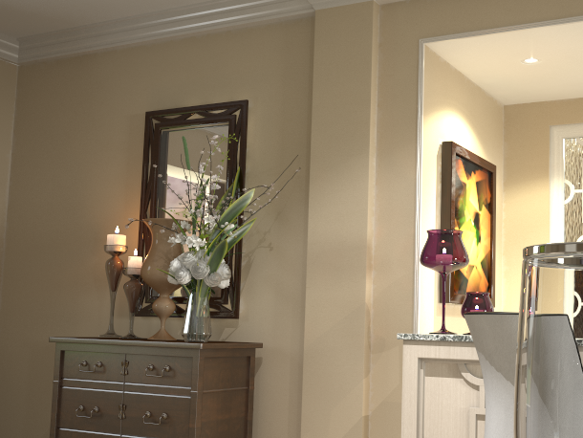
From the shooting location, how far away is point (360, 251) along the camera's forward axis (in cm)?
345

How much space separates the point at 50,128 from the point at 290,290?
1749 millimetres

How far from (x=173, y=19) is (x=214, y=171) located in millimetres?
805

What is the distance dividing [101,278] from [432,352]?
2022mm

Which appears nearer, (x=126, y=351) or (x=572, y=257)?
(x=572, y=257)

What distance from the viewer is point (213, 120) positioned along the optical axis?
3.97 metres

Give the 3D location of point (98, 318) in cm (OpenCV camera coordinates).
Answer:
(-94, 49, 424)

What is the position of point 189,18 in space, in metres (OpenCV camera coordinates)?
(-0.49, -0.96, 4.13)

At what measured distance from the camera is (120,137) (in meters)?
4.32

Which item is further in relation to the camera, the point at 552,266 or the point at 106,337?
the point at 106,337

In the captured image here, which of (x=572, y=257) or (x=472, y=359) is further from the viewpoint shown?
(x=472, y=359)

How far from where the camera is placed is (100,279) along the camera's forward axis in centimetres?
427

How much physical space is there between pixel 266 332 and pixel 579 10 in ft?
6.06

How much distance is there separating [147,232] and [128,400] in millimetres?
899

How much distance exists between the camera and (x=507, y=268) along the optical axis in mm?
4269

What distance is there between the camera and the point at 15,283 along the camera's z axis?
15.0 ft

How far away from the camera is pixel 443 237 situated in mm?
3058

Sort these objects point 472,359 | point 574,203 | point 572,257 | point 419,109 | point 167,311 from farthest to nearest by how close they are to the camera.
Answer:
point 574,203 → point 167,311 → point 419,109 → point 472,359 → point 572,257

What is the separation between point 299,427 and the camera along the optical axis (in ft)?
11.7

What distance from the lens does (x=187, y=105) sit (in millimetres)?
4111

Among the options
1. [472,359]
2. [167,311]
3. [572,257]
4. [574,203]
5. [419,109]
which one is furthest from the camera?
[574,203]

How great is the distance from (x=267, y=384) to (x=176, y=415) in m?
0.47

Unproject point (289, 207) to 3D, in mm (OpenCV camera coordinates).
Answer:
(-9, -52, 3732)
